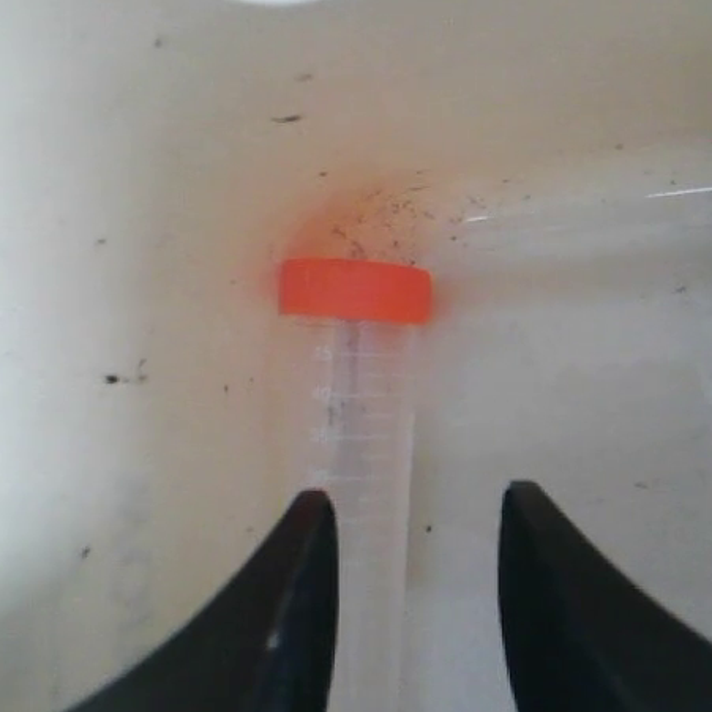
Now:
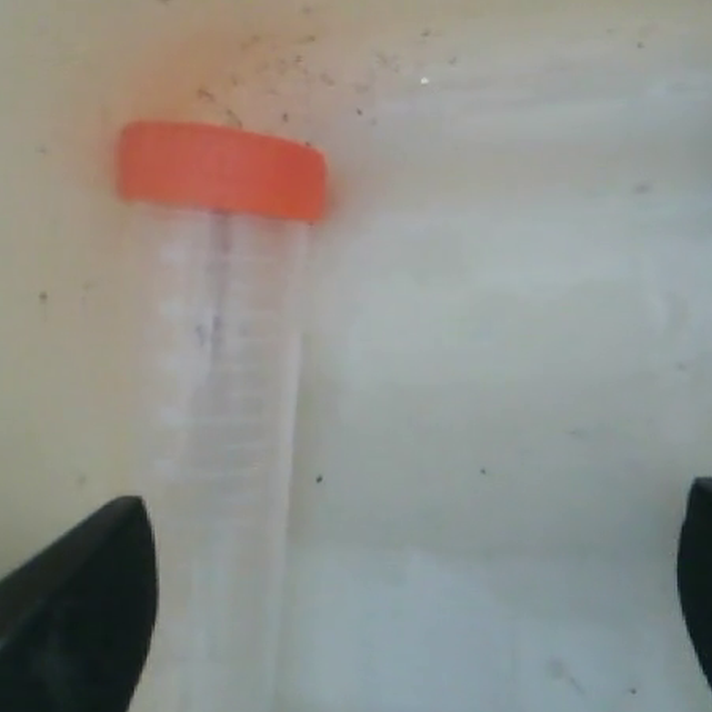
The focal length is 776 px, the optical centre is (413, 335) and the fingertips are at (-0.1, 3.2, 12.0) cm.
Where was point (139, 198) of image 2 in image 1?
[293, 313]
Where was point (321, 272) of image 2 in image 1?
[429, 362]
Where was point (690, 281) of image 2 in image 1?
out of view
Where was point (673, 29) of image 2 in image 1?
[697, 170]
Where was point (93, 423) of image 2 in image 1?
[261, 483]
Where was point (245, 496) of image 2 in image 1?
[375, 538]
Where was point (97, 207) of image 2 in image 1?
[263, 320]
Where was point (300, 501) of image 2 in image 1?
[414, 546]
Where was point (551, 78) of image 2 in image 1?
[604, 208]
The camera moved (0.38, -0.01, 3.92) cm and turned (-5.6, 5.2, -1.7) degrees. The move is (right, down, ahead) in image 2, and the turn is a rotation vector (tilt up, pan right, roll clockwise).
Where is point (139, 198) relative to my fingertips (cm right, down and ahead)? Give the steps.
Same point in image 1: (293, 313)
Lens distortion: small
Corrected for the turn = (293, 313) rotated by (5.6, -5.2, 1.7) degrees = (220, 231)
Shift in x = 220 - 139 = 81 px
Pixels from centre = 220 - 413 = -193 px
Depth = (focal length × move right - pixels from centre × move ahead) / shift = (776 × 0.38 - (-193) × 3.92) / 81 = (294.88 - (-756.56)) / 81 = 1051.44 / 81 = 13.0 cm
Right of the camera = (x - centre x) × depth / focal length = (139 - 413) × 13.0 / 776 = -4.6 cm
Down from the camera = (y - centre y) × depth / focal length = (198 - 335) × 13.0 / 776 = -2.3 cm
Offset = (right, down, depth) - fingertips = (-4.6, -2.3, 13.0) - (-0.1, 3.2, 12.0) = (-4.5, -5.5, 1.0) cm
Would closing now pinch that exact spot? no
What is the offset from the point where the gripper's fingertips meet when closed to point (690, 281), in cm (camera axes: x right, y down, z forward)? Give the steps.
Same point in image 1: out of view, so can't triangulate
Depth by eye ≈ 12.9 cm
Right of the camera = (x - centre x) × depth / focal length = (690 - 413) × 12.9 / 776 = 4.6 cm
Down from the camera = (y - centre y) × depth / focal length = (281 - 335) × 12.9 / 776 = -0.9 cm
Offset = (right, down, depth) - fingertips = (4.6, -0.9, 12.9) - (-0.1, 3.2, 12.0) = (4.7, -4.1, 0.9) cm
Would closing now pinch that exact spot? no
